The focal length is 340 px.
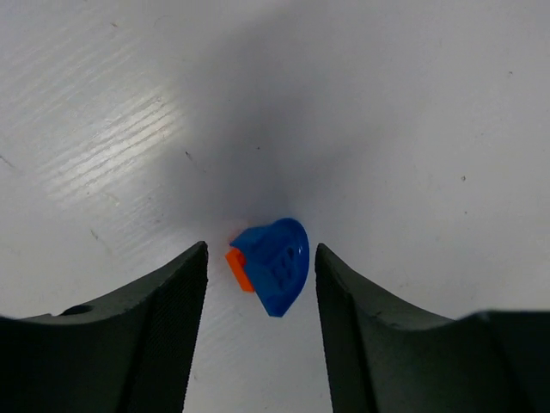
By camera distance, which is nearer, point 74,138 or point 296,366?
point 74,138

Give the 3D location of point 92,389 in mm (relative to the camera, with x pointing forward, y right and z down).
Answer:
(61, -33, 33)

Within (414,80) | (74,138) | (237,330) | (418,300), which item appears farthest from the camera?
(418,300)

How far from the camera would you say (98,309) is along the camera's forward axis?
0.076 metres

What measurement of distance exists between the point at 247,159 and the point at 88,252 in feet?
0.316

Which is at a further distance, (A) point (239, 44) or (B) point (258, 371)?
(B) point (258, 371)

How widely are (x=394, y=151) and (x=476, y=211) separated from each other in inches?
2.87

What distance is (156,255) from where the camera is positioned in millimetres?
181

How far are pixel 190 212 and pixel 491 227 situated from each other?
0.628ft

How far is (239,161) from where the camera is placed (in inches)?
6.93

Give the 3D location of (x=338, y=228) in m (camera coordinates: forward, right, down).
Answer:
(0.197, 0.038, 0.012)

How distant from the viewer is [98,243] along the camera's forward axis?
174 mm

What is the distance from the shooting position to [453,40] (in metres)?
0.180

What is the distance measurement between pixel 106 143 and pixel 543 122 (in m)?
0.252

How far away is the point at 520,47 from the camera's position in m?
0.189

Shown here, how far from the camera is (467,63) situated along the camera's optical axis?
0.185 metres

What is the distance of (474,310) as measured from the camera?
235 millimetres

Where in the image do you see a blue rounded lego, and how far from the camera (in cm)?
(280,265), 17.2 cm
